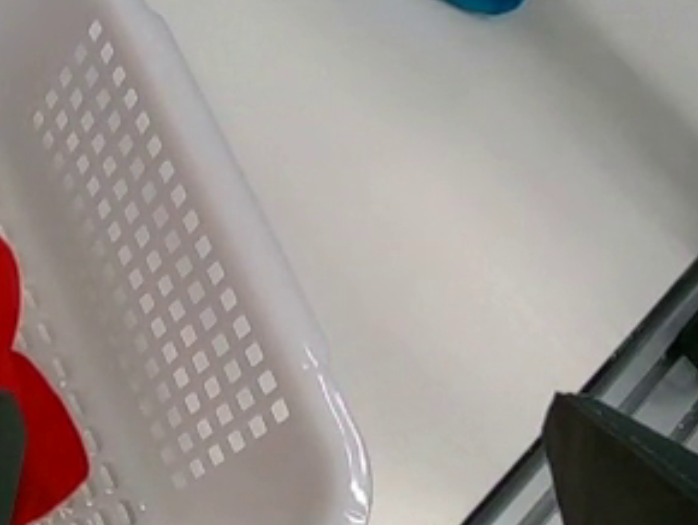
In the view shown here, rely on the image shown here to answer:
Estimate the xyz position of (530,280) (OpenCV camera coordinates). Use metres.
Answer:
(0.095, 0.010, 0.503)

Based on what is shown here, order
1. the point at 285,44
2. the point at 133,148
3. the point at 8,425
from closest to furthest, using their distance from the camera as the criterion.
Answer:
the point at 8,425
the point at 133,148
the point at 285,44

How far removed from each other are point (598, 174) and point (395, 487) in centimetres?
24.5

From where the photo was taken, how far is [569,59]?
0.599 meters

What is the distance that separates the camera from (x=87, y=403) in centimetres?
36.8

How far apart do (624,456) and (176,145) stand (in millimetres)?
235

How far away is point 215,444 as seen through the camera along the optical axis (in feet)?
1.091

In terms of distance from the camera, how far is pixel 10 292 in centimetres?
31.4

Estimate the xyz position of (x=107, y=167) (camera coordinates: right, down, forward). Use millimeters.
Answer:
(-92, -36, 351)

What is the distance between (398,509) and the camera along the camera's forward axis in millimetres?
412

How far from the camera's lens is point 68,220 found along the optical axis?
14.71 inches

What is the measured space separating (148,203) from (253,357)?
72 millimetres

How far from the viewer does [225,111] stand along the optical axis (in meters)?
0.466

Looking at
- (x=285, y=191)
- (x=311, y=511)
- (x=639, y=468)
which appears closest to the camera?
(x=639, y=468)

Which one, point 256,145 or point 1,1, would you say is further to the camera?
point 256,145

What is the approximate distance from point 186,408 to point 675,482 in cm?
25.8

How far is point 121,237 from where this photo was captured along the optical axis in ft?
1.153

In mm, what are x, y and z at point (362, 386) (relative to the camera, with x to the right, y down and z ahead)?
(6, 57, 431)

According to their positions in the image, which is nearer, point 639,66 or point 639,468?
point 639,468

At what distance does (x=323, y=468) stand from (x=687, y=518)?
0.199 meters

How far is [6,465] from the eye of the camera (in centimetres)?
13.6

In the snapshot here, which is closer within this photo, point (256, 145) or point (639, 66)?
point (256, 145)

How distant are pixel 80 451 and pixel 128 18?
0.525 feet
